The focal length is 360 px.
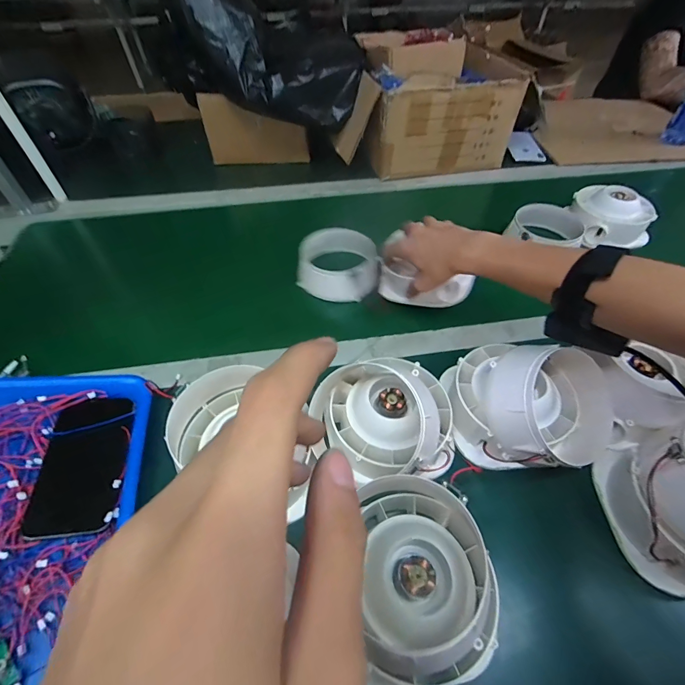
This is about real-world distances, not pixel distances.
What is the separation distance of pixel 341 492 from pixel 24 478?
0.398 metres

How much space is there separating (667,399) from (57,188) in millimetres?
1016

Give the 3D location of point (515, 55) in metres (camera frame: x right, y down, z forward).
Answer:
(1.054, -1.746, 2.190)

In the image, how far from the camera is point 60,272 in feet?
2.560

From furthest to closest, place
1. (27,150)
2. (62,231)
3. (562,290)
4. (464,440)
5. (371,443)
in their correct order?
1. (62,231)
2. (27,150)
3. (464,440)
4. (371,443)
5. (562,290)

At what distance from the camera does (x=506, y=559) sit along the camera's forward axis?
35.5cm

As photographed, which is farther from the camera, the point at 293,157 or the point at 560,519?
the point at 293,157

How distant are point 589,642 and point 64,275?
1033 mm

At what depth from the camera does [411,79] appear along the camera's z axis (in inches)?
25.32

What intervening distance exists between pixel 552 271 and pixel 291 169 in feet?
2.255

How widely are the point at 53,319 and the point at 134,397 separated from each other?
0.560 metres

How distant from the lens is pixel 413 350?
1.620ft

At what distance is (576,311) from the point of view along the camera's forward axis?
31.1 cm

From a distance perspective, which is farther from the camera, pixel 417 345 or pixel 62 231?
pixel 62 231

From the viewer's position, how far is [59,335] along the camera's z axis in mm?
809

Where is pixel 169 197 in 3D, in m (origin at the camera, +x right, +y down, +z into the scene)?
(-0.366, -0.305, 0.760)

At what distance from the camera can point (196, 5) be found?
585mm

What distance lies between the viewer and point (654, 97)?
3.337ft

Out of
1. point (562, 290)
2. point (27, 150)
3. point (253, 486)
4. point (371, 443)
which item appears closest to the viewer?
point (253, 486)

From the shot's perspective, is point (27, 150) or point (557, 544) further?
point (27, 150)

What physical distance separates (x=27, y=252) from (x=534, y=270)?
3.032ft

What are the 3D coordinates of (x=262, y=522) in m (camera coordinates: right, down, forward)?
(-0.019, 0.042, 0.084)

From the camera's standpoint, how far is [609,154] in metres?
0.963
